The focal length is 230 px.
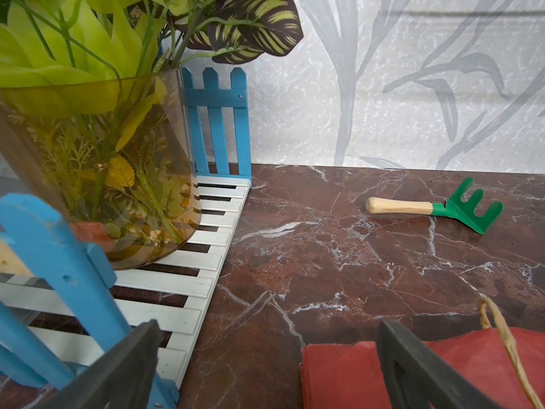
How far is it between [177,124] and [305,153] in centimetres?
30.4

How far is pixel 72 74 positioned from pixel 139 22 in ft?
0.212

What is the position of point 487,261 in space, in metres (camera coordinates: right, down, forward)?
(0.250, 0.062, 0.273)

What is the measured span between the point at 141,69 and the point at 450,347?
296 mm

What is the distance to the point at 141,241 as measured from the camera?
0.246 meters

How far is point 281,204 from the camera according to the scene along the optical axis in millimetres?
357

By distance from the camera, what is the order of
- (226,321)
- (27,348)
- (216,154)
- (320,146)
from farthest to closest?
(320,146)
(216,154)
(226,321)
(27,348)

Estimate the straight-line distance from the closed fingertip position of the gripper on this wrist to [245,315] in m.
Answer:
0.136

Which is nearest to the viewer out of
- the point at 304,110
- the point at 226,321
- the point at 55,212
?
the point at 55,212

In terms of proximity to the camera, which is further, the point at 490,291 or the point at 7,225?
the point at 490,291

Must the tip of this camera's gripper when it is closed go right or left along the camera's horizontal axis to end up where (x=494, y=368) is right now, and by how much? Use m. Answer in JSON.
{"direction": "right", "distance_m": 0.136}

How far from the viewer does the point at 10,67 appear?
12.0cm

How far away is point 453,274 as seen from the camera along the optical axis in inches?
10.20

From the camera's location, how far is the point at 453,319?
0.220m

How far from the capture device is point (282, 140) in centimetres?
47.1

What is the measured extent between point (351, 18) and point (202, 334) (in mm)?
452

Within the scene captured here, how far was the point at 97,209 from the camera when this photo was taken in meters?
0.212

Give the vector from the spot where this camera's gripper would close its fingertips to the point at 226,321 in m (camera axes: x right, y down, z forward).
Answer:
(-0.041, 0.053, 0.120)

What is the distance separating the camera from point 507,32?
1.180 ft

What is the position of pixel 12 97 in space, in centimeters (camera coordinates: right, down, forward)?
(-15.8, -6.1, 13.5)

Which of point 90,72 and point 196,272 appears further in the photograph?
point 196,272

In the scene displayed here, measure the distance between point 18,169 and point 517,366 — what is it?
0.365 metres

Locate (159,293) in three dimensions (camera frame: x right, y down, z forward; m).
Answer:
(-0.111, 0.081, 0.221)

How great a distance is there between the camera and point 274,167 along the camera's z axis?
0.451 m

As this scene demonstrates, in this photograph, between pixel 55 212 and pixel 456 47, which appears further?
pixel 456 47

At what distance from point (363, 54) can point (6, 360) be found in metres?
0.526

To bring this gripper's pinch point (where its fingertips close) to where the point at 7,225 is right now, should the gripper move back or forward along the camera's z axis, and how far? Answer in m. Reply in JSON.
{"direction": "back", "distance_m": 0.022}
